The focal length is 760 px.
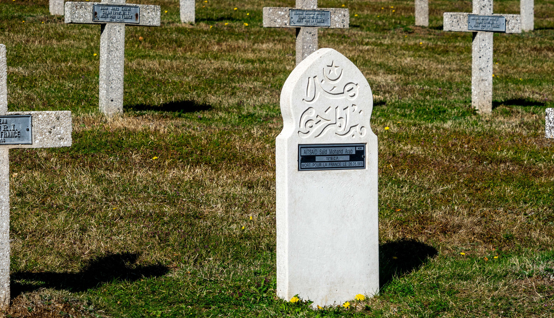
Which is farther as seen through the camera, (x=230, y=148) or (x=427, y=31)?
(x=427, y=31)

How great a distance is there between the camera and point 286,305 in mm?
5367

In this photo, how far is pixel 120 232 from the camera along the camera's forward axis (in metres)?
6.80

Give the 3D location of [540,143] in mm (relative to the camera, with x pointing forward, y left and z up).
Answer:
(10336, -3620, 208)

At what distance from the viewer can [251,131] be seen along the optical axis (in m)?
10.2

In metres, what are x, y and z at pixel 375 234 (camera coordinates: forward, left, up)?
(5.64, -0.73, -0.56)

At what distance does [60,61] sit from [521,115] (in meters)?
8.22

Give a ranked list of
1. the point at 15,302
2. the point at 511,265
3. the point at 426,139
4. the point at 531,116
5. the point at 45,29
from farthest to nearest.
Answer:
the point at 45,29 > the point at 531,116 > the point at 426,139 > the point at 511,265 > the point at 15,302

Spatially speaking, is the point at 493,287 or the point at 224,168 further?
the point at 224,168

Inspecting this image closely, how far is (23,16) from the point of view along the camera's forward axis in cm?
1723

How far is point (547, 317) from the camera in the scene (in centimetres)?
520

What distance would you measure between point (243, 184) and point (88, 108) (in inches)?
152

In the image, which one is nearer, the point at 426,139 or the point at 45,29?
the point at 426,139

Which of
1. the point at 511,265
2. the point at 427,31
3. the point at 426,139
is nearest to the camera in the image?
the point at 511,265

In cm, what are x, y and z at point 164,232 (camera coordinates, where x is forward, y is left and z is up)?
(684, 100, -66)

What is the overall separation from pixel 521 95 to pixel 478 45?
78.9 inches

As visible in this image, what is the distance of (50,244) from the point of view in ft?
21.2

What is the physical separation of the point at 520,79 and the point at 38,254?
465 inches

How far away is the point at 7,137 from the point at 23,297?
1.12 metres

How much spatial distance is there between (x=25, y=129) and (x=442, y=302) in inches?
123

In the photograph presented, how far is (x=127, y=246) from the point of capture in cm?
654

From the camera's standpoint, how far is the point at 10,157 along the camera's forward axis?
28.7 ft

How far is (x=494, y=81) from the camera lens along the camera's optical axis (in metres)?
15.1
